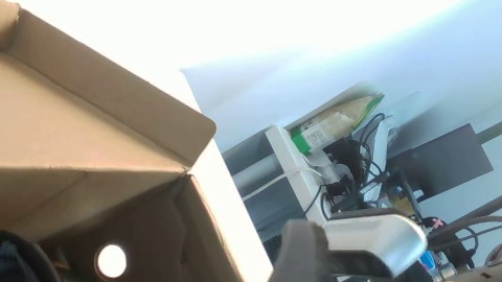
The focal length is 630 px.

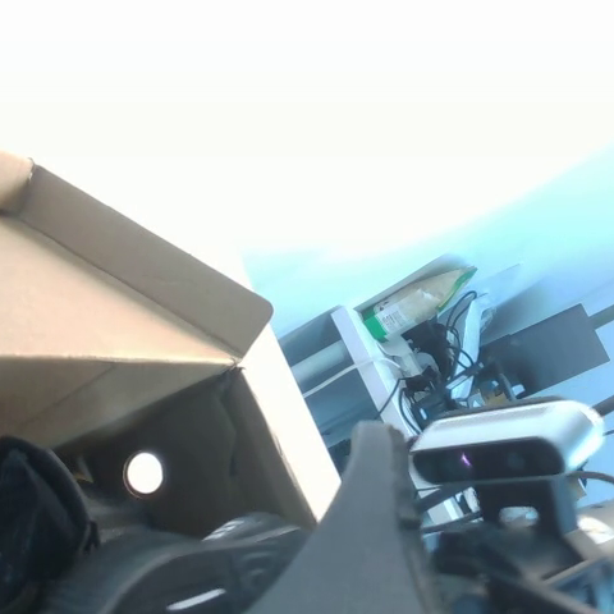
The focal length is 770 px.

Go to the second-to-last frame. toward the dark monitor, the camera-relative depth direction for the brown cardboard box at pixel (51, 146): farther
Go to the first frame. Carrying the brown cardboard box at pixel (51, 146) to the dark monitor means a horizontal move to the right in the frame.
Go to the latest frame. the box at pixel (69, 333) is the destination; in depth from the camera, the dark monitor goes closer
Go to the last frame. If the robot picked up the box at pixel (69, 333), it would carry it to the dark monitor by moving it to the right in the frame.
